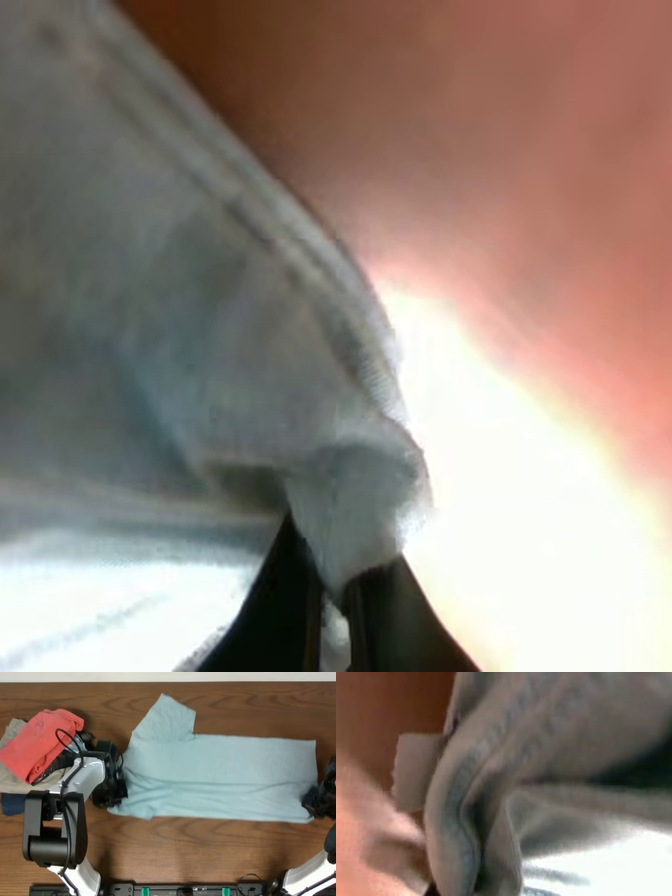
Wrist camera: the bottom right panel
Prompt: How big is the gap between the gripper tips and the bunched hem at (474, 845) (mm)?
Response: Distance from the fingertips to the bunched hem at (474, 845): 11 millimeters.

